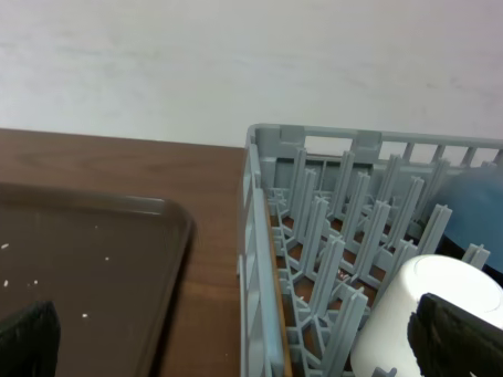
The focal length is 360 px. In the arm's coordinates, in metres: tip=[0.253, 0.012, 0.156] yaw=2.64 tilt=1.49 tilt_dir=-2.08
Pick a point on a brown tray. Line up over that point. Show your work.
Brown tray: at (97, 243)
Going straight down, the gripper lands: below the image
Gap right in the image ≈ -0.131 m
Gap up in the image ≈ 0.235 m
Image right, in the arm's axes = (cos(yaw), sin(yaw)) = (cos(2.64), sin(2.64)) = (-0.877, 0.481)
Image up, in the arm's axes = (-sin(yaw), cos(yaw)) = (-0.481, -0.877)
Move = gap right × image right + gap up × image up = -0.131 × (-0.877, 0.481) + 0.235 × (-0.481, -0.877) = (0.002, -0.269) m
Target = tip + move = (0.253, 0.012) + (0.002, -0.269) = (0.255, -0.257) m
Length of the move = √(0.002² + (-0.269)²) = 0.269 m
Lined up before the move (within 0.02 m)? 0.269 ≥ 0.02, so no
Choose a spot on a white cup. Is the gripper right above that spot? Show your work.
White cup: at (439, 275)
Going straight down, the gripper lands: below the image
Gap right in the image ≈ 0.124 m
Gap up in the image ≈ 0.093 m
Image right, in the arm's axes = (cos(yaw), sin(yaw)) = (cos(2.64), sin(2.64)) = (-0.877, 0.481)
Image up, in the arm's axes = (-sin(yaw), cos(yaw)) = (-0.481, -0.877)
Move = gap right × image right + gap up × image up = 0.124 × (-0.877, 0.481) + 0.093 × (-0.481, -0.877) = (-0.153, -0.022) m
Target = tip + move = (0.253, 0.012) + (-0.153, -0.022) = (0.100, -0.010) m
Length of the move = √((-0.153)² + (-0.022)²) = 0.155 m
Lined up (within 0.02 m)? 0.155 ≥ 0.02, so no
